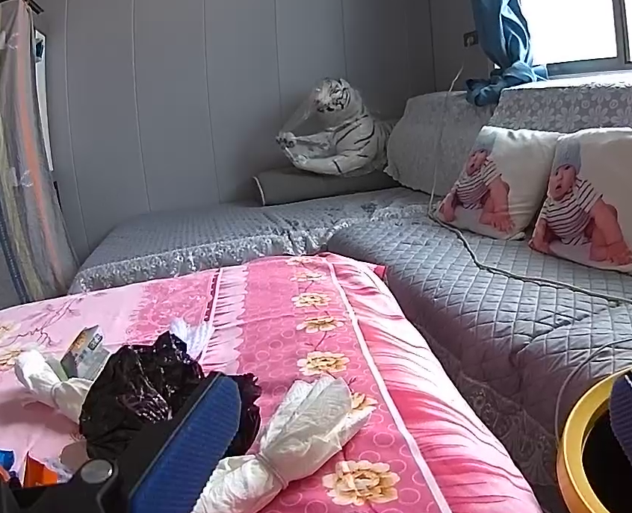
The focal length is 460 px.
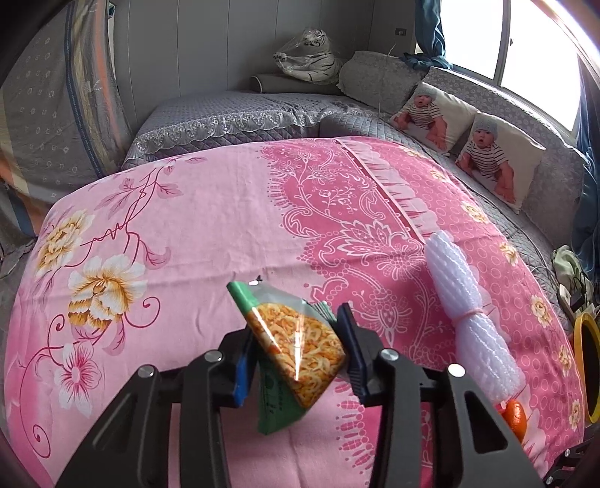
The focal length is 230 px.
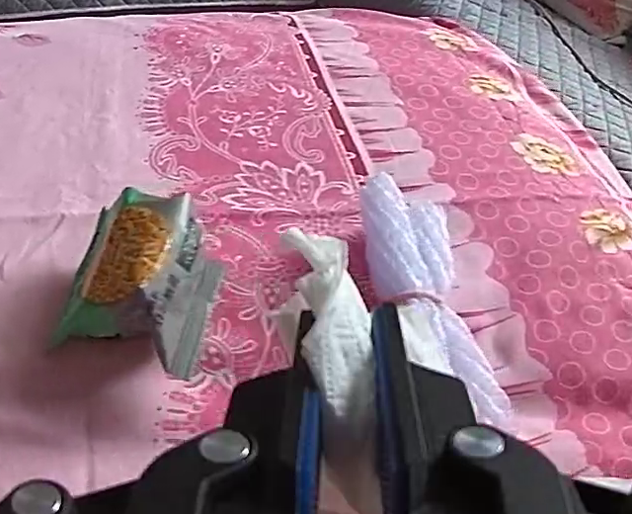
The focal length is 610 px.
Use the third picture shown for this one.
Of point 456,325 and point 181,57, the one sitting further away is point 181,57.
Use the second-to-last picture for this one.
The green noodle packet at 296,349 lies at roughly 0.089 m from the camera.
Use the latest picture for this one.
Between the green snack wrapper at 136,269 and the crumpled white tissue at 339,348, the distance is 0.144 m.
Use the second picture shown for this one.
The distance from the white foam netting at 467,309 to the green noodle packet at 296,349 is 0.133 m.
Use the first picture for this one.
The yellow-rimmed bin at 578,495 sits 0.249 m from the camera.
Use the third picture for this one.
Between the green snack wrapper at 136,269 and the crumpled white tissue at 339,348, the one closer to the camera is the crumpled white tissue.
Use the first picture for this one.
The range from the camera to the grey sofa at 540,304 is 0.771 m.
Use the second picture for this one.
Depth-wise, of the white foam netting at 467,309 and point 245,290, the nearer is point 245,290.
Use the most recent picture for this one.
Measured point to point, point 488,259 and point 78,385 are 0.223 m apart.
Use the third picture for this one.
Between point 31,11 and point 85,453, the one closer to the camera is point 85,453.
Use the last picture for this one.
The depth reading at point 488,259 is 0.331 m.
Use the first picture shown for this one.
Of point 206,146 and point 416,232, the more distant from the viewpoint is point 206,146.
